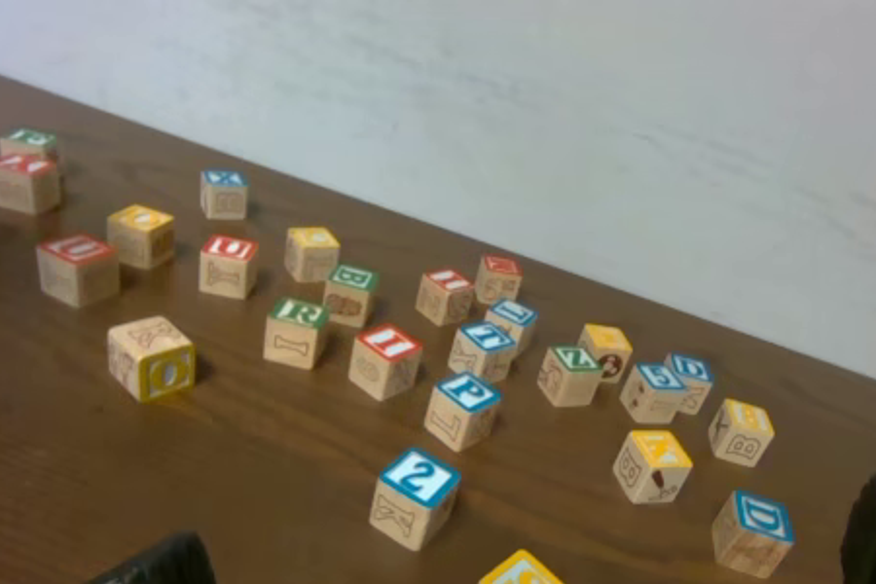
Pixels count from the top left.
For someone behind the camera facing the same way, is the cube seen at x=148, y=347 on their left-hand side?
Answer: Yes.
Pushing the cube seen at x=148, y=347 away from the butterfly block seen at x=651, y=464: left or right, camera view?
Answer: Left.
Tearing strips off a print of this image starting at its bottom, which of the butterfly block seen at x=651, y=464 or the cube seen at x=148, y=347 is torn away first?
Answer: The butterfly block.
Would the right arm have the shorter reach to the butterfly block seen at x=651, y=464, if arms stood at the photo's left and right edges?
Answer: Yes.
